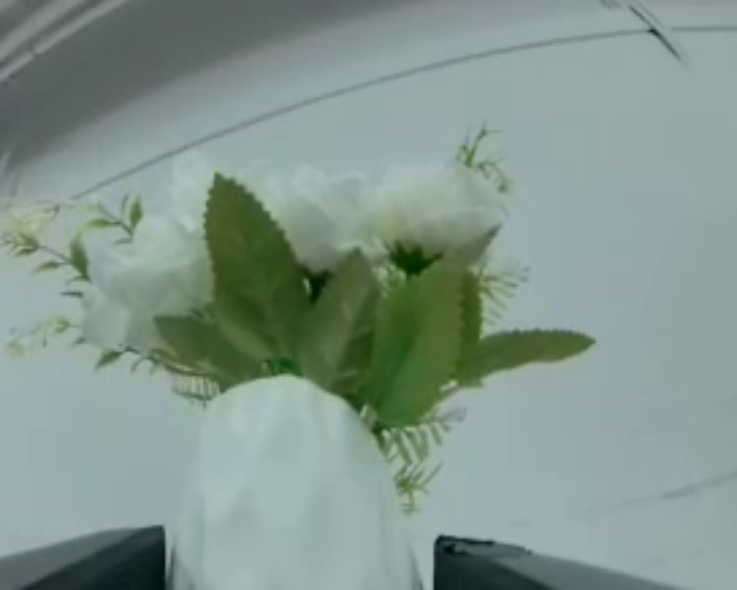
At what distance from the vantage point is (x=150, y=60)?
161.9 centimetres

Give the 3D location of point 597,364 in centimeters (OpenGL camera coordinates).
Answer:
(41.3, -11.6, -70.0)

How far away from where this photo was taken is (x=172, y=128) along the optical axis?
1.280m

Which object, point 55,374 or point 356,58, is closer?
point 55,374

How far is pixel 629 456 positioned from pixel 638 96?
34.90 inches

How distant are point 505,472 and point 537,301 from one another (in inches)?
12.62

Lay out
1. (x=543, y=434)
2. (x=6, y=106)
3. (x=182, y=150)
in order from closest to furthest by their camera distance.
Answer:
(x=543, y=434) → (x=182, y=150) → (x=6, y=106)

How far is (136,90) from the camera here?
1.521 meters

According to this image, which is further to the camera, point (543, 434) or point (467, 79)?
point (467, 79)

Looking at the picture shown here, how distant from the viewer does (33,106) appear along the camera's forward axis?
5.908 ft

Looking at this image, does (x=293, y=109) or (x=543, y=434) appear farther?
(x=293, y=109)

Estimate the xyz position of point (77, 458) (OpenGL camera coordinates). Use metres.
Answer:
(-0.707, -0.399, -0.795)

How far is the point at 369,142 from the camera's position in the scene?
1044mm

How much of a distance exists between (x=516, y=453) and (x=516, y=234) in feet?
1.427

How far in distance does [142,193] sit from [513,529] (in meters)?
1.313

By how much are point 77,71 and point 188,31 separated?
0.800 meters

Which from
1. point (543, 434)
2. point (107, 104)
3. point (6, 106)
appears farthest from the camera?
point (6, 106)

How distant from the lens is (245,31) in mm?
1526

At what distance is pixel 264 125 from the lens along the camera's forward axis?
1168 mm

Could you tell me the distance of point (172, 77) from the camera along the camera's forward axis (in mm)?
1496

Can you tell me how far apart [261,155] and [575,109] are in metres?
0.833

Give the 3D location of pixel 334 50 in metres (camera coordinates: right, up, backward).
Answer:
(-0.093, 0.844, -1.314)

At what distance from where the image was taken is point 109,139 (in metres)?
1.394
